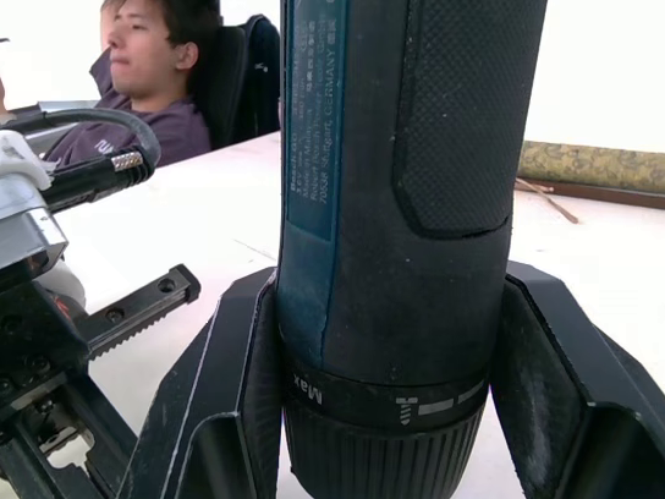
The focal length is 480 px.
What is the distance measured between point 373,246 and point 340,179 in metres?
0.01

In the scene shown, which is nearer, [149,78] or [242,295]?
[242,295]

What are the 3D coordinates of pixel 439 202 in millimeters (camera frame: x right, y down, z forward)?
(14, -6, 64)

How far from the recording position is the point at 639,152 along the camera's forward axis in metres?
0.47

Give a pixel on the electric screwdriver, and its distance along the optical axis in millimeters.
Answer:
(405, 191), 63 millimeters

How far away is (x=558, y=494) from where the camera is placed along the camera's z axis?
63 mm

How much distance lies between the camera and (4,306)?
124 mm

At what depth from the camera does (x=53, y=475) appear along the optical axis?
0.374 ft

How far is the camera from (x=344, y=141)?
0.06 m

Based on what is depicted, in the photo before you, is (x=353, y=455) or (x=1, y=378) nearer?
(x=353, y=455)

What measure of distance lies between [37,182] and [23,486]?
0.246 feet

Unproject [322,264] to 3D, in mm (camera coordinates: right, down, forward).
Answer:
(-2, 2, 68)

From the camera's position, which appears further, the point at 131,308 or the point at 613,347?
the point at 131,308

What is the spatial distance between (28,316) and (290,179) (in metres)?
0.10

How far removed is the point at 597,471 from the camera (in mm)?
60

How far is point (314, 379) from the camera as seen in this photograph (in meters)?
0.07

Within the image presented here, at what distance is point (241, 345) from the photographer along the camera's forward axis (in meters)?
0.07
